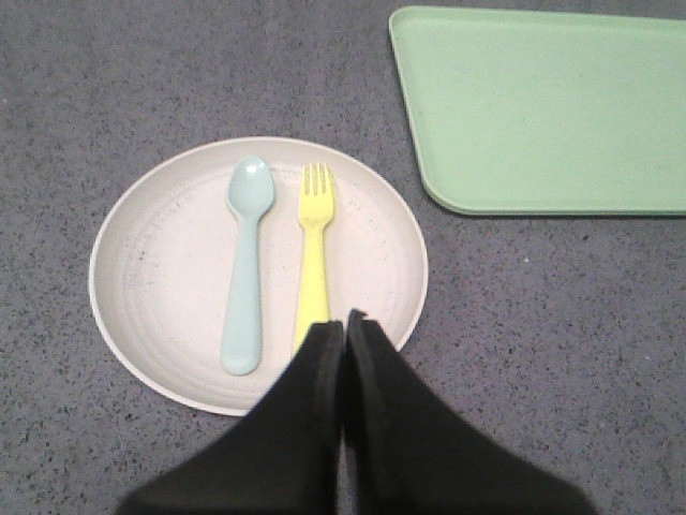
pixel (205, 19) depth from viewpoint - 0.494 m
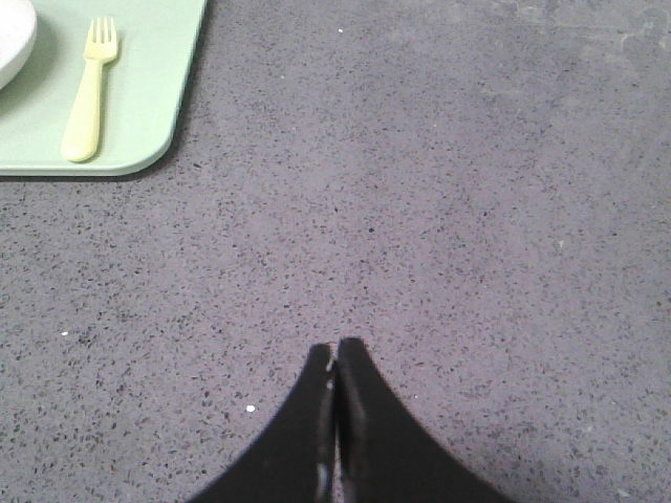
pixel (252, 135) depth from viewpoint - 0.363 m
